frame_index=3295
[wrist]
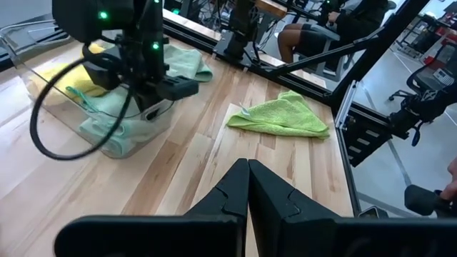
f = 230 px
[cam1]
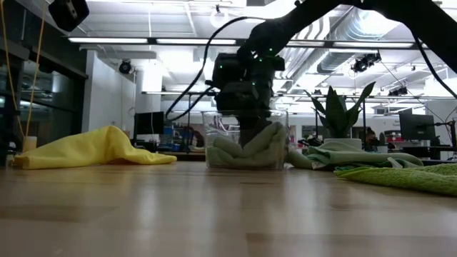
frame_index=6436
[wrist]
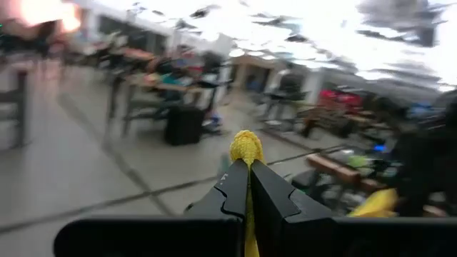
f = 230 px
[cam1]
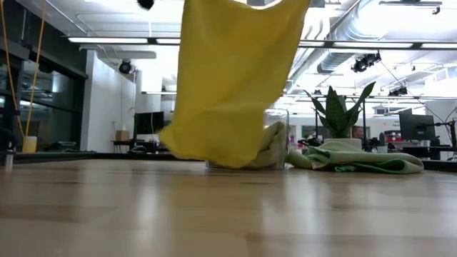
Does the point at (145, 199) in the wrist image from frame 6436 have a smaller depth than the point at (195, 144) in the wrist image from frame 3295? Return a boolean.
false
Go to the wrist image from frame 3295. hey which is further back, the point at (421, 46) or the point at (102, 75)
the point at (421, 46)
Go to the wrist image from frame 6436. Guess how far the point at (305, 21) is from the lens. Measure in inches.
around 188.2 inches
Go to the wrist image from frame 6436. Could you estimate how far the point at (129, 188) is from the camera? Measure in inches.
around 89.0 inches
